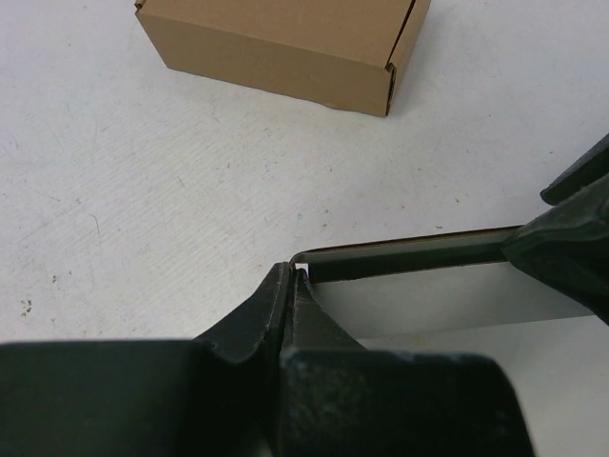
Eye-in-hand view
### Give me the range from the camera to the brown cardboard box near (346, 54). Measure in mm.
About 215 millimetres.

